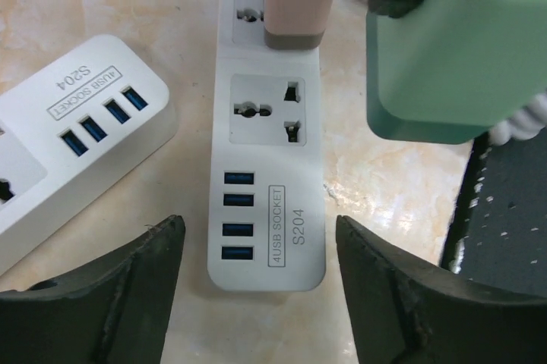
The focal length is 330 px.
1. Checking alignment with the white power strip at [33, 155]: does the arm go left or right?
left
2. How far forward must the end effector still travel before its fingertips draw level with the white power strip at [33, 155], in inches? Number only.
0.4
